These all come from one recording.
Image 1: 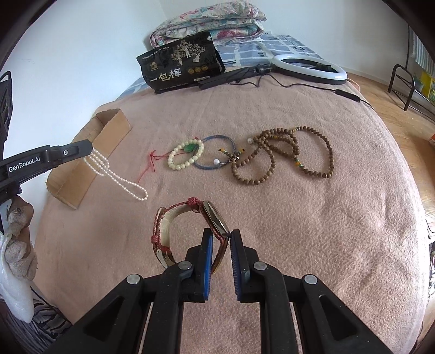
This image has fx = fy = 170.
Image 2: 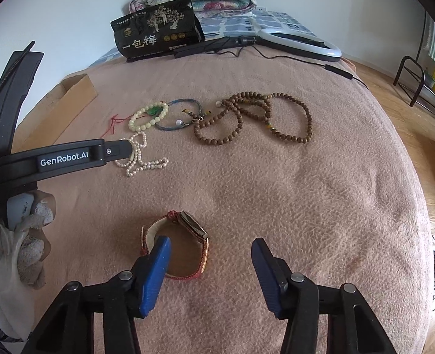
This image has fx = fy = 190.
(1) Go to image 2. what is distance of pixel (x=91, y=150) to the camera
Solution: 11.0 cm
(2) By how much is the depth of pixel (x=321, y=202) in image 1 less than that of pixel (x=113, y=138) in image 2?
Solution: 6.5 cm
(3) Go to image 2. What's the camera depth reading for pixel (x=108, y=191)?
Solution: 19.5 cm
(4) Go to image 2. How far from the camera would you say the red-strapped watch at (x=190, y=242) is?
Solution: 15.5 cm
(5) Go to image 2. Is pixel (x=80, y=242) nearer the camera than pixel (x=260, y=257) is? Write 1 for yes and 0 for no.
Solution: 0
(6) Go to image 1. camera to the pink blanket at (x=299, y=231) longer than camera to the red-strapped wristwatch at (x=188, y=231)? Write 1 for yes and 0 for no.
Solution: 0
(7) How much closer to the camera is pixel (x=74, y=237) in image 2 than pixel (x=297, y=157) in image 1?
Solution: 5.0 cm
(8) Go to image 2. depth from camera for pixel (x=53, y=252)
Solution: 15.5 cm
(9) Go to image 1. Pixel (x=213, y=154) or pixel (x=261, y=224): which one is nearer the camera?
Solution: pixel (x=261, y=224)
